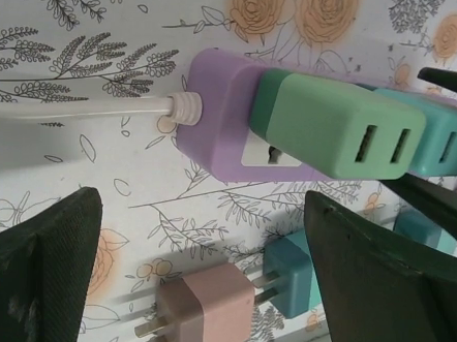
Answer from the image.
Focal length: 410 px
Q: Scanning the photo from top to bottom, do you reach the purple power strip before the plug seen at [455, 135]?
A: yes
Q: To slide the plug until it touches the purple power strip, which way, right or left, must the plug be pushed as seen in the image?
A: left
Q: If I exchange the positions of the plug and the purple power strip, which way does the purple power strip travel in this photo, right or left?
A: right
